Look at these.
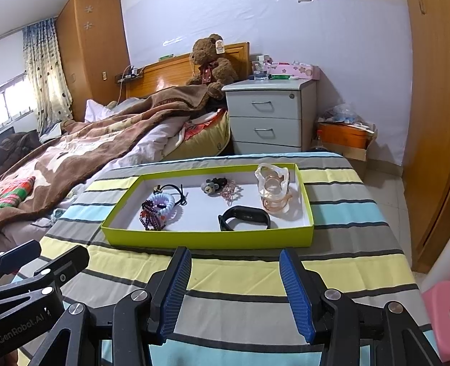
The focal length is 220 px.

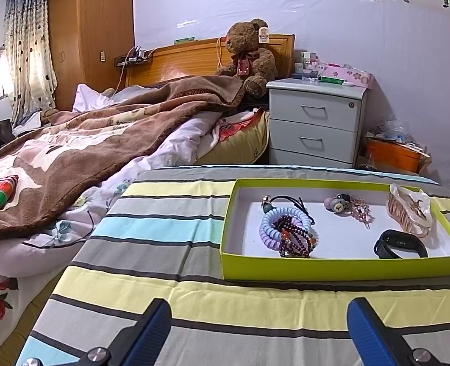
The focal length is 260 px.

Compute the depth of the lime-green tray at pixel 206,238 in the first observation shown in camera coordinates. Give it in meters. 0.243 m
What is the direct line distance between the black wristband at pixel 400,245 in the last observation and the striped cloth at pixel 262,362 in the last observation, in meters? 0.205 m
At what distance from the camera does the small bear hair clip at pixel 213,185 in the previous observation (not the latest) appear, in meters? 0.349 m
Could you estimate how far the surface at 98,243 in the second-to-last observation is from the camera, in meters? 0.289 m
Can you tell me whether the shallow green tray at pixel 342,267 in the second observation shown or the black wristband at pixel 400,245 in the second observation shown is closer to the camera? the shallow green tray
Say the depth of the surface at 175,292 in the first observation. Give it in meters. 0.084 m
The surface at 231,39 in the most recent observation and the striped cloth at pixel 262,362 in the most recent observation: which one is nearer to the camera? the striped cloth at pixel 262,362 in the most recent observation
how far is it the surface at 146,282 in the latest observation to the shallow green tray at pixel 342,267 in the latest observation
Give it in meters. 0.191 m
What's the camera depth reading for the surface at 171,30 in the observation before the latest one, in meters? 1.585 m
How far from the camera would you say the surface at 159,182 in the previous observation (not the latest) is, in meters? 0.394 m
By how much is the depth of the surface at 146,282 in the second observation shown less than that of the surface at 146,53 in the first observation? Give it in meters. 1.610 m
